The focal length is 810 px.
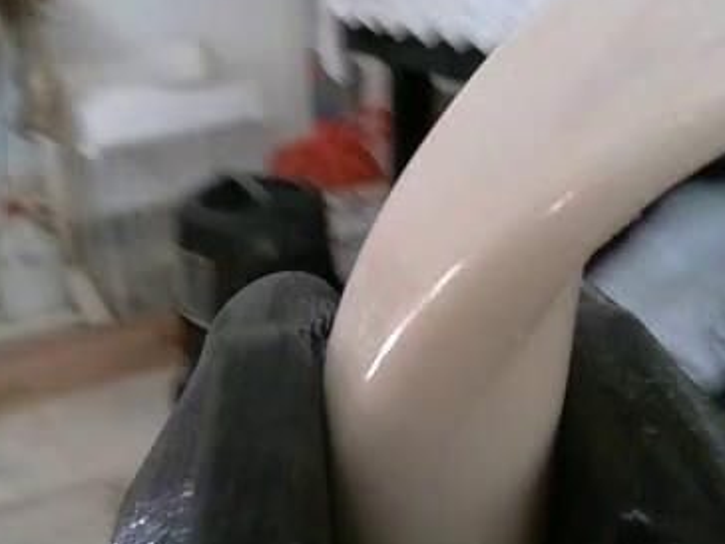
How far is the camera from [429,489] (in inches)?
2.57

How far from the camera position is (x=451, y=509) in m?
0.066

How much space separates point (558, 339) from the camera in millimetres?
64

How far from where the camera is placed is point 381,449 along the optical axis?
65 mm

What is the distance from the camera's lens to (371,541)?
0.068 m

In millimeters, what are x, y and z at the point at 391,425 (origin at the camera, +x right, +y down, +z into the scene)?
(2, 12, 64)

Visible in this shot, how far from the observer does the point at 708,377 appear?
639mm

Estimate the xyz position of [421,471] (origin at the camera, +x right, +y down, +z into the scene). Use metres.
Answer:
(0.005, 0.016, 0.065)

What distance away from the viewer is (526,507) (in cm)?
6.7

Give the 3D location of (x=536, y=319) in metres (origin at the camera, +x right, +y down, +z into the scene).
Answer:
(0.013, 0.004, 0.060)

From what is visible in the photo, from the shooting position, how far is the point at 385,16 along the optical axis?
1036mm

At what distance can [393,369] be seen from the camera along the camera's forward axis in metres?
0.062
